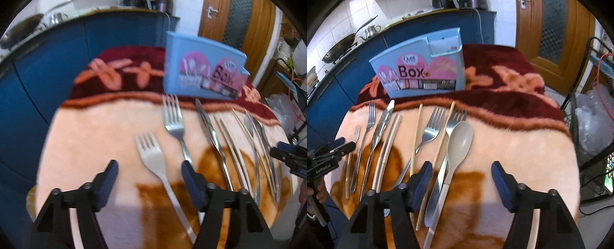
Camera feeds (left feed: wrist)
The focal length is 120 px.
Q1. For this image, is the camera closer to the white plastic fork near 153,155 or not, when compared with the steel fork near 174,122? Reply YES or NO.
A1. YES

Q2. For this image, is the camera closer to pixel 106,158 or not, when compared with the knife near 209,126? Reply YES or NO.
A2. YES

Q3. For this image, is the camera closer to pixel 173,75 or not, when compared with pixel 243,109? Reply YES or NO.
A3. YES

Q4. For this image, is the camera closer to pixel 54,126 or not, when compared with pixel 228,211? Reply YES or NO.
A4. NO

